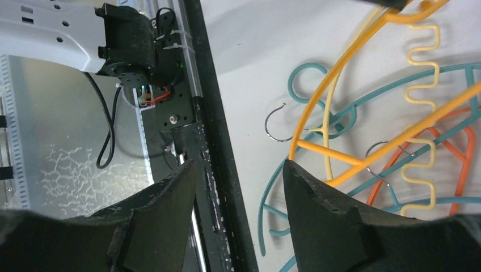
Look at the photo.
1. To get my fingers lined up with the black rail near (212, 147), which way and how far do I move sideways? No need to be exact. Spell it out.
Forty-seven millimetres to the left
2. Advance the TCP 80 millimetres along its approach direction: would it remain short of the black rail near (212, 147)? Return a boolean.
True
